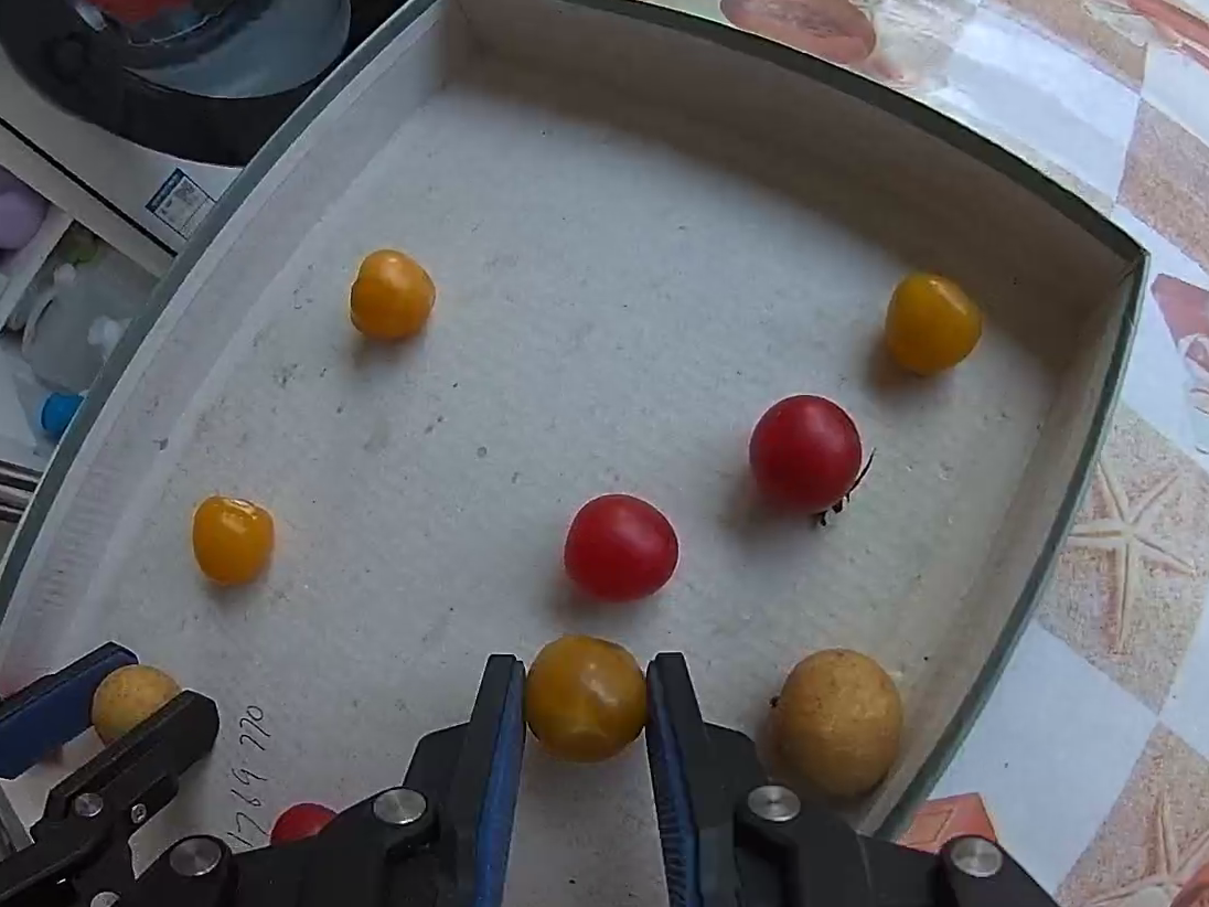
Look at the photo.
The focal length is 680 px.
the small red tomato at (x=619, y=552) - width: 0.021 metres.
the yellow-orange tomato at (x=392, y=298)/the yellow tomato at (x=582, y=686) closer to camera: The yellow tomato.
